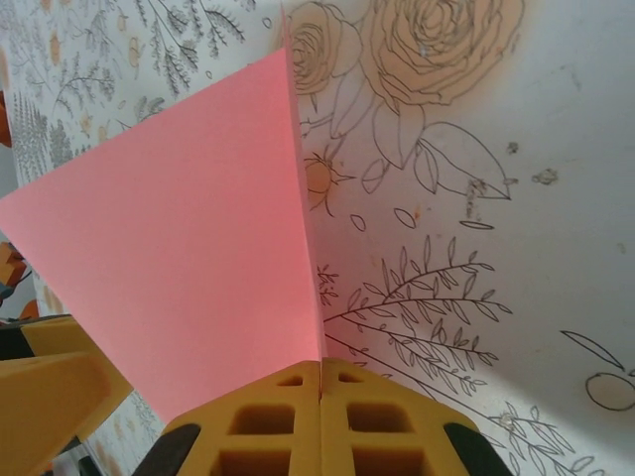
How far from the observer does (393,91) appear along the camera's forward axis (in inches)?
3.93

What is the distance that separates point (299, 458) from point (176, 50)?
168 millimetres

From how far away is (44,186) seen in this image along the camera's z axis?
0.093 metres

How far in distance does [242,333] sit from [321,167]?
55 mm

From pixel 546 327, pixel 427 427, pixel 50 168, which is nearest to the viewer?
pixel 427 427

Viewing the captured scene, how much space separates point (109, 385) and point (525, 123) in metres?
0.132

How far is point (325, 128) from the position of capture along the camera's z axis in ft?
0.385

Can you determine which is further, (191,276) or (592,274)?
(191,276)

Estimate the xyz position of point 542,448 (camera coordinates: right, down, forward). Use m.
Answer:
(0.052, 0.049, 0.090)

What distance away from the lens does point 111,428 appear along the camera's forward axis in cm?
34.5

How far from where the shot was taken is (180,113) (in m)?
0.092

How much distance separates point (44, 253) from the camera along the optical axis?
0.096 metres

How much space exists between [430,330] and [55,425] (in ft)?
0.344

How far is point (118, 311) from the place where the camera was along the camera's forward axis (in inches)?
4.06

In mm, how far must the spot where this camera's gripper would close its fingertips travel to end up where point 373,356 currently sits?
31

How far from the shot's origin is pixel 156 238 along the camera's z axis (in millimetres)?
99

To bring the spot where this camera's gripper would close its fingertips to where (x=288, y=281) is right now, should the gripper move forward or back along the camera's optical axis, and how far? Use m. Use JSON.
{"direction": "forward", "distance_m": 0.018}

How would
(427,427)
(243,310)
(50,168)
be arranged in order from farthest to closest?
1. (50,168)
2. (243,310)
3. (427,427)

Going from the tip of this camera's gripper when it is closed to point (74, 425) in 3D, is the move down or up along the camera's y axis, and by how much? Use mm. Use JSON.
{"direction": "down", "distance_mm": 19}

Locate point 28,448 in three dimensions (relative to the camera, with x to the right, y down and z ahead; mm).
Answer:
(-75, 54, 100)

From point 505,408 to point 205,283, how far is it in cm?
8.1

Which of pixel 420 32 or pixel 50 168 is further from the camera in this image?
pixel 50 168

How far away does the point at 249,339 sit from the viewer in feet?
0.366

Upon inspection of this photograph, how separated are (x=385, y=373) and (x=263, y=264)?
50mm

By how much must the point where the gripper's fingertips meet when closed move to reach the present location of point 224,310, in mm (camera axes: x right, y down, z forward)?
(-26, -14, 14)

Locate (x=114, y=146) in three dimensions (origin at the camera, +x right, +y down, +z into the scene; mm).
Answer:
(-48, -22, 92)
